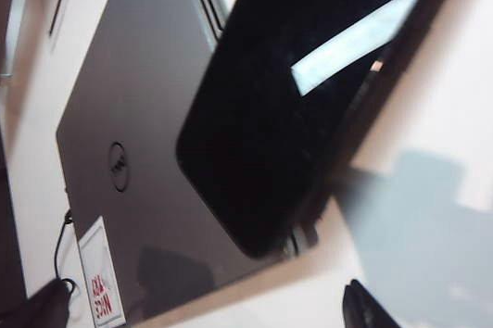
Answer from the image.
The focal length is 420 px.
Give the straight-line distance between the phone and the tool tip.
~97 mm

